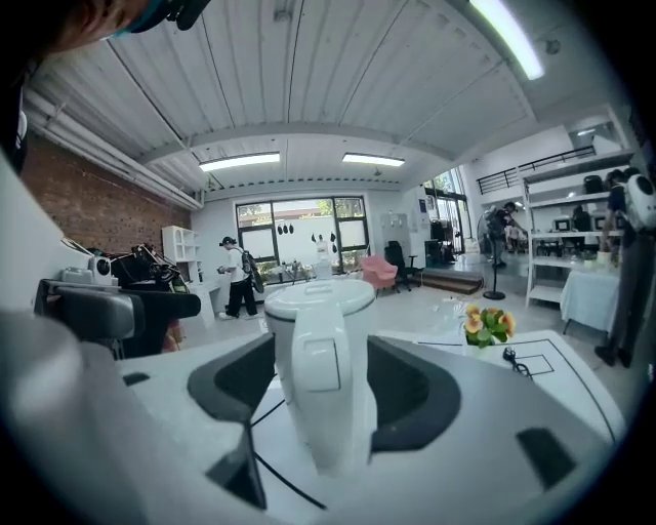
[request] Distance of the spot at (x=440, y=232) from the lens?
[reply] Roughly 420 centimeters.
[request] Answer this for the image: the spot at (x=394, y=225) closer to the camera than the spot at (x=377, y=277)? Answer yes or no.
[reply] No.
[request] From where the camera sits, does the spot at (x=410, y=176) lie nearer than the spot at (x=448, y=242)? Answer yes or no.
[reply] Yes.
